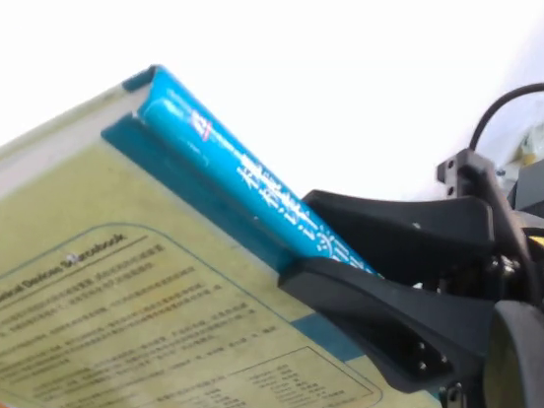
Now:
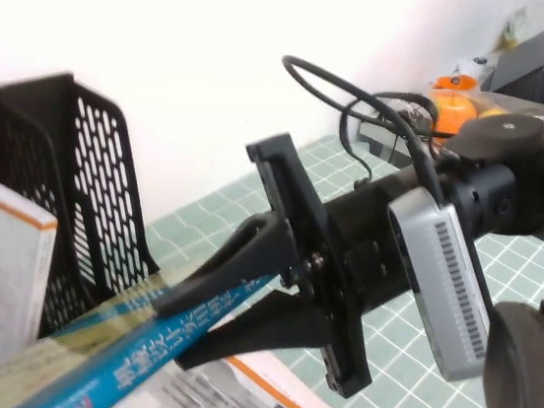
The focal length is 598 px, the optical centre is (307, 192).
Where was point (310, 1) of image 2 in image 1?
[355, 113]
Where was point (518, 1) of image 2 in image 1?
[539, 117]
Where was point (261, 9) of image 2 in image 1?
[308, 120]
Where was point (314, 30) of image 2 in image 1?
[355, 141]
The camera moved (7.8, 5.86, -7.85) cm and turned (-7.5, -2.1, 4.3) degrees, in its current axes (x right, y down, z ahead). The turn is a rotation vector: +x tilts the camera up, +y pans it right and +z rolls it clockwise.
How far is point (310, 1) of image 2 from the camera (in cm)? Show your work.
Same point in image 1: (355, 113)
Lens distortion: small
With the camera's turn undone = (355, 113) rotated by (7.5, 2.1, -4.3) degrees = (369, 27)
Parallax in x = 369 - 310 = 59 px
Pixels from centre = 369 - 307 = 62 px
Depth = (focal length · move right - pixels from centre · move ahead) / parallax = (598 · 7.8 - 62 · (-7.85)) / 59 = (4664.4 - (-486.7)) / 59 = 5151.1 / 59 = 87.3 cm
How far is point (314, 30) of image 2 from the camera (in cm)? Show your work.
Same point in image 1: (355, 141)
Lens distortion: small
With the camera's turn undone = (355, 141) rotated by (7.5, 2.1, -4.3) degrees = (371, 56)
Parallax in x = 371 - 314 = 57 px
Pixels from centre = 371 - 307 = 64 px
Depth = (focal length · move right - pixels from centre · move ahead) / parallax = (598 · 7.8 - 64 · (-7.85)) / 57 = (4664.4 - (-502.4)) / 57 = 5166.8 / 57 = 90.6 cm
